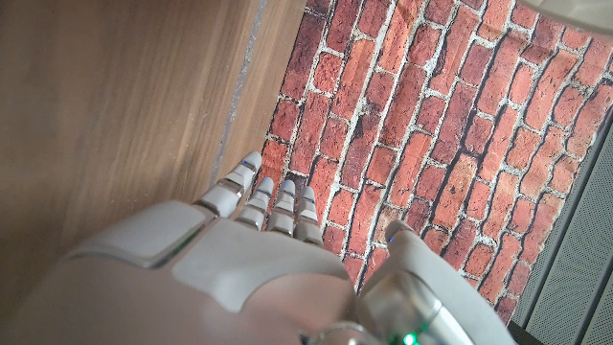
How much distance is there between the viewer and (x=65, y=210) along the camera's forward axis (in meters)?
0.10

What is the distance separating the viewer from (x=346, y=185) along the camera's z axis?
55.3 centimetres

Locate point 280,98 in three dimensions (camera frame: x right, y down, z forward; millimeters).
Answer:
(-71, -180, 509)

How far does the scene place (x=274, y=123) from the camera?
20.14 inches

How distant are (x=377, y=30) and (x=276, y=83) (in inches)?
11.03

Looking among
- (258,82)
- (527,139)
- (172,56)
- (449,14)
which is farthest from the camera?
(527,139)

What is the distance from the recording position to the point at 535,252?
59.3cm

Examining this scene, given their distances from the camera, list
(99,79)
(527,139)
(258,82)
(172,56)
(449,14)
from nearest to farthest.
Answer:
(99,79) → (172,56) → (258,82) → (449,14) → (527,139)

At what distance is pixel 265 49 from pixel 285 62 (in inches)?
6.90

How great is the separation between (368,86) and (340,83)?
6.9cm

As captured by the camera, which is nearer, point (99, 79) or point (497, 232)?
point (99, 79)

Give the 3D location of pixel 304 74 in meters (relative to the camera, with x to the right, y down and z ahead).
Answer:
(-0.014, -0.232, 0.509)

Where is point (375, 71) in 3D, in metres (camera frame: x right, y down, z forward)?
(0.160, -0.245, 0.522)

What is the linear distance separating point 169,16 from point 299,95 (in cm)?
40.9

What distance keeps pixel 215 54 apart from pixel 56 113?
12.4cm

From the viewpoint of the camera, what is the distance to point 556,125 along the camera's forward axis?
553 millimetres

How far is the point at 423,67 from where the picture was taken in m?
0.52

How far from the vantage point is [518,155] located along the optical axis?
55.7cm

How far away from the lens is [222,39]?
0.18m

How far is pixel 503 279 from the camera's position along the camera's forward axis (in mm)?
595

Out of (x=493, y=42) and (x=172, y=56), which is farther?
(x=493, y=42)

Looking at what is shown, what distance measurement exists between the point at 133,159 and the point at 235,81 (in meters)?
0.14
